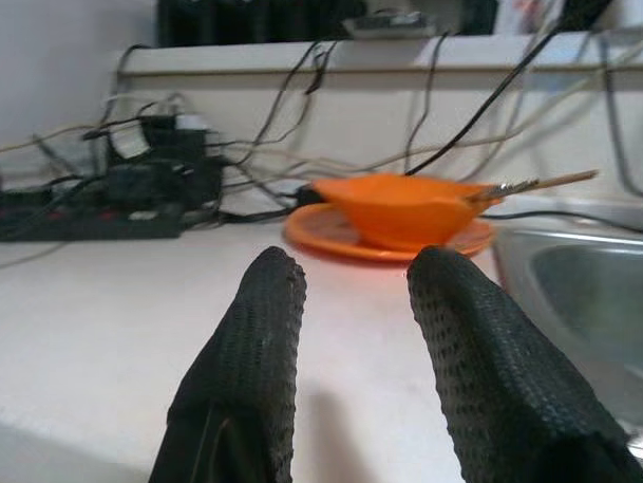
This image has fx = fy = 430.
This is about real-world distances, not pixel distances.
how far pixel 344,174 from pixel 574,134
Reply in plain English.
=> I'd say 12.3 inches.
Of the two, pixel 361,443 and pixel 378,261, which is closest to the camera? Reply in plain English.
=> pixel 361,443
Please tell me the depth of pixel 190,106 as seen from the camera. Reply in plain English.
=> Roughly 28.9 inches from the viewpoint.
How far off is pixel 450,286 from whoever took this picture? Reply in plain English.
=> I'd say 3.1 inches.
